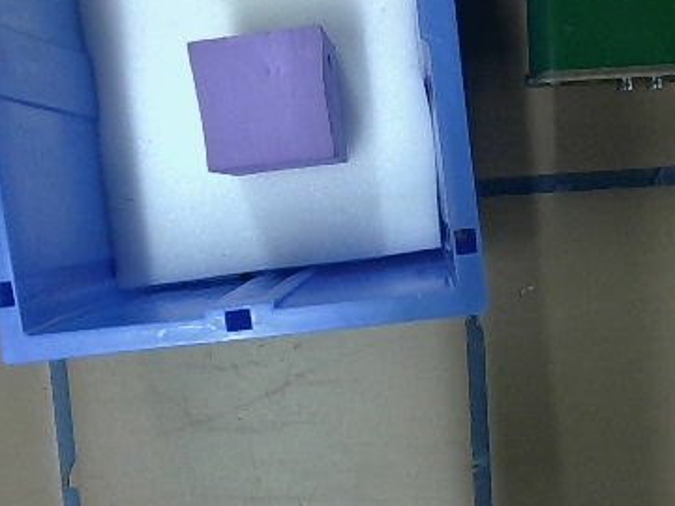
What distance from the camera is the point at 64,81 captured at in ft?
1.189

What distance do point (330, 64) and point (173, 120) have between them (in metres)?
0.075

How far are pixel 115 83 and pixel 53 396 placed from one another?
15.9 cm

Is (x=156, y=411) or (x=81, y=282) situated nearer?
(x=81, y=282)

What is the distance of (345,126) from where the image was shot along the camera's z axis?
1.241 ft

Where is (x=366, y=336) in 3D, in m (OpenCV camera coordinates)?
(0.014, 0.040, 0.414)

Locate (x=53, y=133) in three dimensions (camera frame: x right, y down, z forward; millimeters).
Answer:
(-110, -46, 349)

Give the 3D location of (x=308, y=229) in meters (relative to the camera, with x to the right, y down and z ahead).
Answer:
(-0.013, -0.010, 0.382)

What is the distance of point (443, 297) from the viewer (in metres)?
0.288

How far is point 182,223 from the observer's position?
389 mm

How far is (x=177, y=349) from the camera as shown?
42.6 centimetres

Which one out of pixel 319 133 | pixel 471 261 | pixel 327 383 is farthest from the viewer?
pixel 327 383

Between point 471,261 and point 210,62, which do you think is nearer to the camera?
point 471,261

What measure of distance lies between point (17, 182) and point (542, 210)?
0.731ft

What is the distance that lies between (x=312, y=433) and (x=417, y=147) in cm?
15.0

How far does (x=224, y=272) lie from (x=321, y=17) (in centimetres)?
11.9

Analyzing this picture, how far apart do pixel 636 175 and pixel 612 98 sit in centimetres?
3.7

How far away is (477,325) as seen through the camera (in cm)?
40.7

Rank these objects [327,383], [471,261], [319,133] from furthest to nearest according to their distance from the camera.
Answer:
[327,383], [319,133], [471,261]

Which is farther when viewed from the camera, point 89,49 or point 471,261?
point 89,49

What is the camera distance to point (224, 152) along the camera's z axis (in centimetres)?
35.0

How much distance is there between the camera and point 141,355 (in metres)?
0.429

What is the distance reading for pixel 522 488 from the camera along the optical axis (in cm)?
41.2
